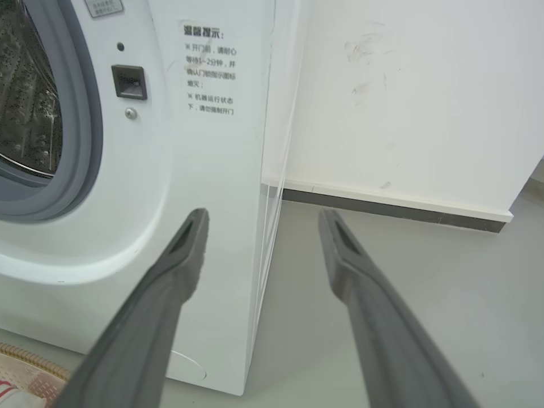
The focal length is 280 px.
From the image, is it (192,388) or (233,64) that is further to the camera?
(192,388)

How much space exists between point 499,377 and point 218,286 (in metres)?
0.582

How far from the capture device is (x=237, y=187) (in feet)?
0.666

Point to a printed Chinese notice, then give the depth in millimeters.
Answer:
(209, 70), 158 millimeters

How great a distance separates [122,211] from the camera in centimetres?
26.1

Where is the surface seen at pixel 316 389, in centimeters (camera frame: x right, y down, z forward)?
(7.5, 31.6, 47.5)

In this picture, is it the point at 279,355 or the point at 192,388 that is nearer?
the point at 192,388

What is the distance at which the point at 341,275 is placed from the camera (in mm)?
87

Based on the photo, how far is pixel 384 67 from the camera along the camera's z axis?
673 millimetres

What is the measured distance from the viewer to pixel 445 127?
72.0 centimetres

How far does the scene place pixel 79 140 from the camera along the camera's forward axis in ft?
0.718

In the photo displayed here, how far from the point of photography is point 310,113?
763 mm

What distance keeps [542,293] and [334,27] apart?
0.819 metres

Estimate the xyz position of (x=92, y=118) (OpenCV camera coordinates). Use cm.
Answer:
(-14.1, -6.8, 21.0)

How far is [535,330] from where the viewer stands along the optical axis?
23.55 inches

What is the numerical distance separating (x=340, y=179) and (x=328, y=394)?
0.562m

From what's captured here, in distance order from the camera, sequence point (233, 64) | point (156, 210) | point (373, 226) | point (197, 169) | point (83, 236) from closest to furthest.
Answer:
point (233, 64)
point (197, 169)
point (156, 210)
point (83, 236)
point (373, 226)

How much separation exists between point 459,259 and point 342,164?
403 millimetres
